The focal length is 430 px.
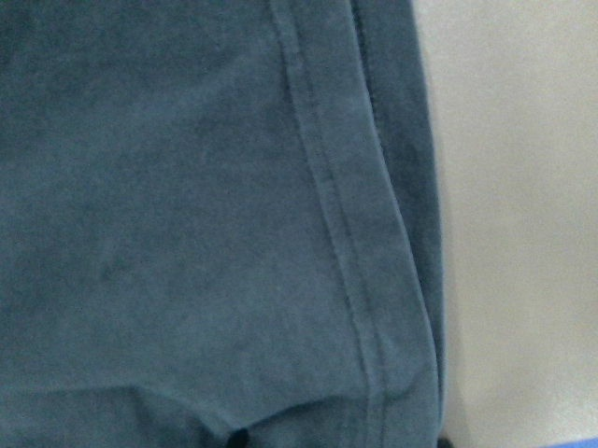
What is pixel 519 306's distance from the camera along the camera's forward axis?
0.131 m

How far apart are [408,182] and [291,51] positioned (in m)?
0.051

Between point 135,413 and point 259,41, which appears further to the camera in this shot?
point 135,413

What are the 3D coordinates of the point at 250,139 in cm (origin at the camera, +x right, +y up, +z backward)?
(-1.5, 2.5, -12.9)

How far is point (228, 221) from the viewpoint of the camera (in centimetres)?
13.6

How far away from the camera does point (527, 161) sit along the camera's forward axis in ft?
0.410

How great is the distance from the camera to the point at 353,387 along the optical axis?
138 millimetres

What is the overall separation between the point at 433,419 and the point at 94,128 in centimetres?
13.9

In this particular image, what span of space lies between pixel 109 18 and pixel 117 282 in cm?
8.1

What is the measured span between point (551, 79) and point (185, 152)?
10.8 cm

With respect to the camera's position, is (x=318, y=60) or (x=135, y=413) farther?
(x=135, y=413)

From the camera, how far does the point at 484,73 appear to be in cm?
12.3

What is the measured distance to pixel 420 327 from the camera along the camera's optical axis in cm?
13.5

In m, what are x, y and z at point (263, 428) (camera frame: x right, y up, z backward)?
(-0.012, -0.070, -0.146)

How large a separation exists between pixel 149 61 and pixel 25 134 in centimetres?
4.5

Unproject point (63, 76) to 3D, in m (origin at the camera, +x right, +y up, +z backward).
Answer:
(-0.072, 0.044, -0.130)

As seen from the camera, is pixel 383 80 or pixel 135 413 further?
pixel 135 413

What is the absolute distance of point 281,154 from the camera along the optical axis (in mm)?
128

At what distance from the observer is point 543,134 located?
0.406ft

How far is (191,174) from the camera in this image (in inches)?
5.22

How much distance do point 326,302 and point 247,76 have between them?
7.2 centimetres
